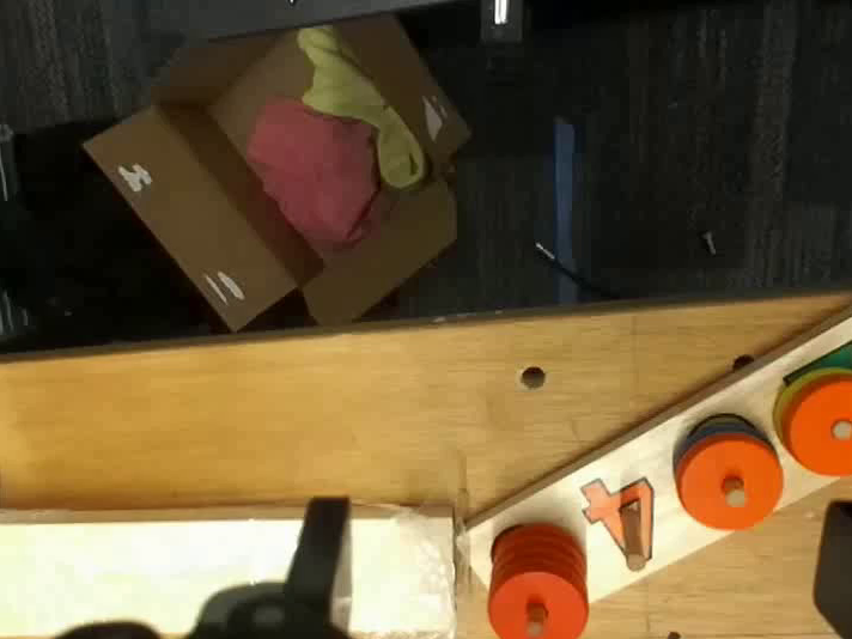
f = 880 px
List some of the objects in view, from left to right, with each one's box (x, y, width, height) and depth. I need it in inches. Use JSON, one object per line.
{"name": "brown cardboard box", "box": [86, 17, 384, 312], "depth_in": 41.8}
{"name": "red cloth", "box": [247, 99, 132, 149], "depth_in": 45.7}
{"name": "yellow cloth", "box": [297, 26, 130, 162], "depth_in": 44.1}
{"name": "orange wooden ring", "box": [675, 433, 109, 97], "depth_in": 12.2}

